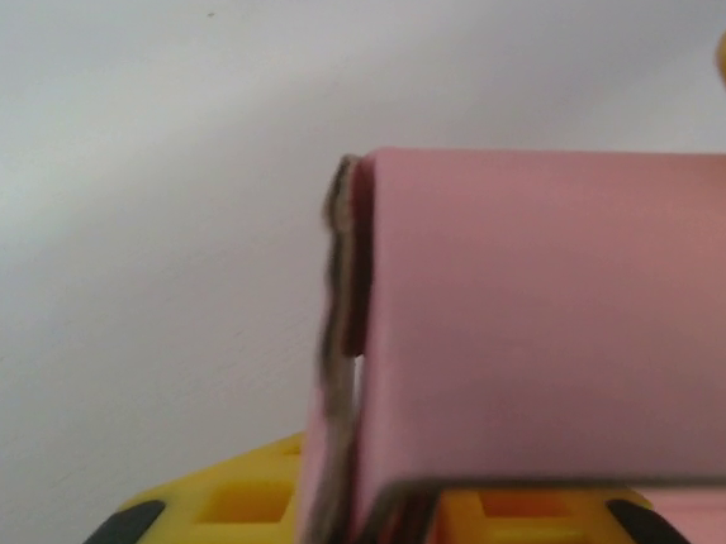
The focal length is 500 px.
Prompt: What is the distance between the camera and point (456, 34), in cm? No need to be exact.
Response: 21

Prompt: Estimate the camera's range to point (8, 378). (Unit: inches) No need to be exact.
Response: 5

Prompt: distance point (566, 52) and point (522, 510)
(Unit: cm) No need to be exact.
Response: 20

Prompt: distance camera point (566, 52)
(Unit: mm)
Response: 207

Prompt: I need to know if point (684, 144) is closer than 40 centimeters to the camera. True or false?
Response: true

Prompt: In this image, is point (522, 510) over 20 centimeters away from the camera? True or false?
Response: false

